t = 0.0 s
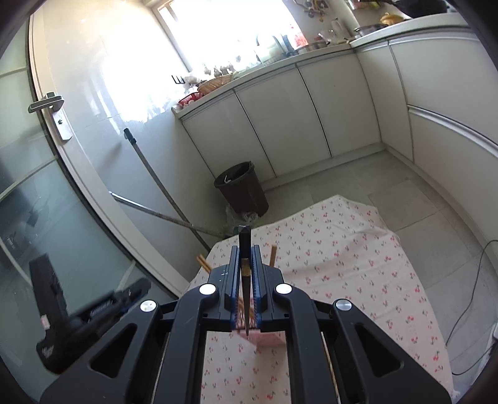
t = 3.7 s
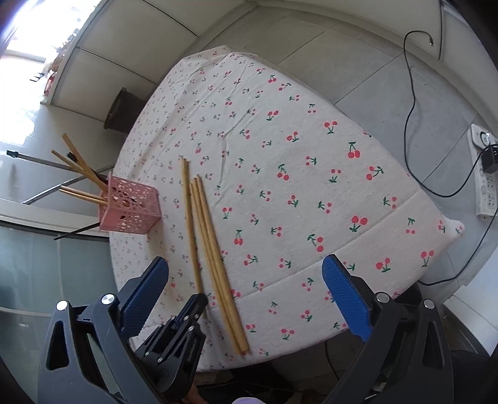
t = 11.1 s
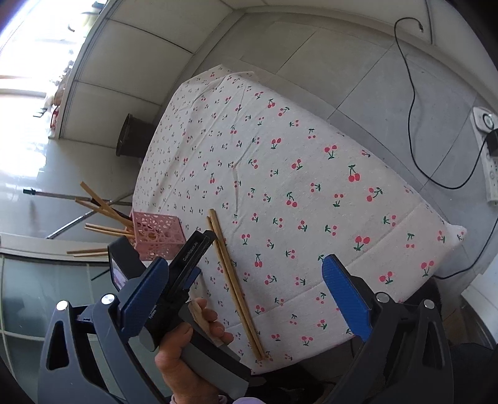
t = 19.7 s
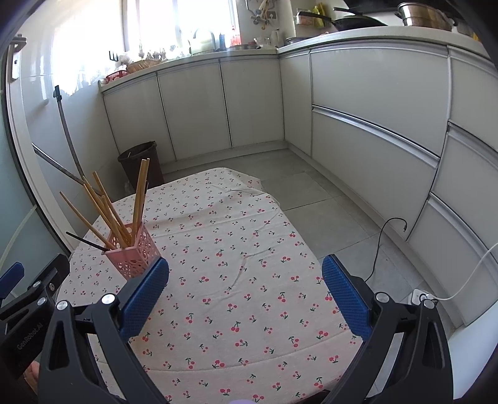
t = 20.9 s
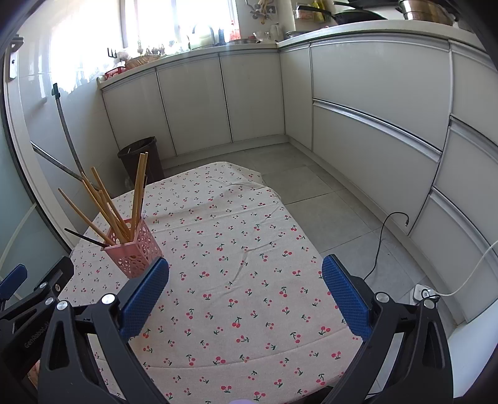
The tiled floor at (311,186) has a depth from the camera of 938 mm.
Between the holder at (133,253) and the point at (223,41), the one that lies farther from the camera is the point at (223,41).
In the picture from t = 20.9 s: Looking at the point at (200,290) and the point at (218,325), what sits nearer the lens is the point at (218,325).
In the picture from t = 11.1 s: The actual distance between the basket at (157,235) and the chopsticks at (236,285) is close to 167 mm.
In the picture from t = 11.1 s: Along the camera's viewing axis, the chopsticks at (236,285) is 248 mm out.
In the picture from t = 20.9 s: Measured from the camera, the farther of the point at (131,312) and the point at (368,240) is the point at (368,240).
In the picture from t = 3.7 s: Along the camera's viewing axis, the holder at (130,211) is 265 mm out.
